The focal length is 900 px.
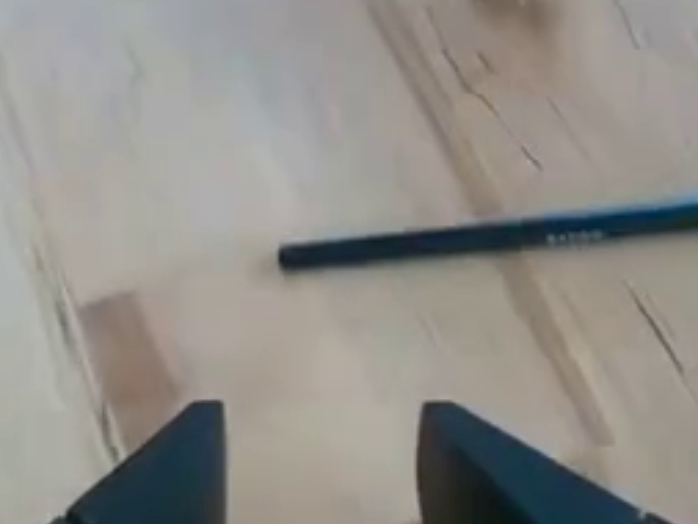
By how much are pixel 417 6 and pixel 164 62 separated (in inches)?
2.21

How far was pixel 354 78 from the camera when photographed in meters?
0.192

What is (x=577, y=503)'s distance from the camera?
0.261 ft

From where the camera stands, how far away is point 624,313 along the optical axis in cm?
17.9

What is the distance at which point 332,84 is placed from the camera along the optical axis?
191 mm

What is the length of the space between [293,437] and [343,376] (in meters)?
0.015

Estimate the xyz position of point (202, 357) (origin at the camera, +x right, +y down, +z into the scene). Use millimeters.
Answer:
(-29, 19, 173)

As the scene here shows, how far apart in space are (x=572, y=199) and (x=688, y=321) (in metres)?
0.032

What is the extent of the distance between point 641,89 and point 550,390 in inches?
2.63

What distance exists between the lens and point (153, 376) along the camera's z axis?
17.1cm

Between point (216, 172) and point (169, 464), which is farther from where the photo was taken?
point (216, 172)

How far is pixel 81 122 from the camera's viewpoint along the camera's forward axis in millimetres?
186

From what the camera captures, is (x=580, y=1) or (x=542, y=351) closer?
(x=542, y=351)

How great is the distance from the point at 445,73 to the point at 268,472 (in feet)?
0.297

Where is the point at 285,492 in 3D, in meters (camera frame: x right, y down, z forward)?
(-0.012, 0.043, 0.166)

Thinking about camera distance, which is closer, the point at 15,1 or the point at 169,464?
the point at 169,464

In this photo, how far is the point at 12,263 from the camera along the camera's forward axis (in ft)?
0.579

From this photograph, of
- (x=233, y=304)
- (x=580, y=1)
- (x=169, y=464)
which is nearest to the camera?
(x=169, y=464)

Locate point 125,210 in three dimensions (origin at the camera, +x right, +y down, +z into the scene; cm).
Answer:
(-4.6, -1.1, 18.1)

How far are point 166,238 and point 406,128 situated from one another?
5.5 centimetres

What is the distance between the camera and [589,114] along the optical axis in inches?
7.53

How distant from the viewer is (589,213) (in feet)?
0.606

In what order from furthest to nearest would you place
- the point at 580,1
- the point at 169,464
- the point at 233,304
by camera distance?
the point at 580,1 → the point at 233,304 → the point at 169,464
